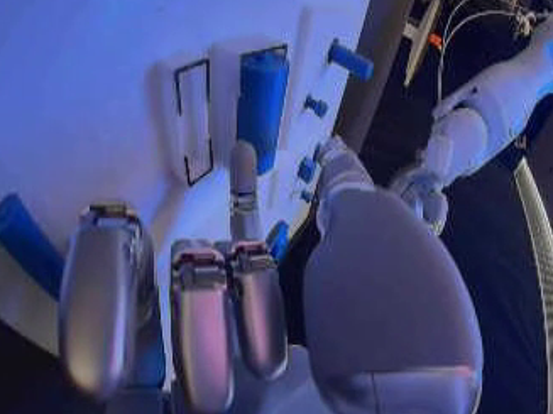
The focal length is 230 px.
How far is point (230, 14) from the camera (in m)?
0.099
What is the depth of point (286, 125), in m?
0.202
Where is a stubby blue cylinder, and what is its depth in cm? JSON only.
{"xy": [262, 92], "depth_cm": 11.0}
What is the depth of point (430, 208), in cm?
32.7
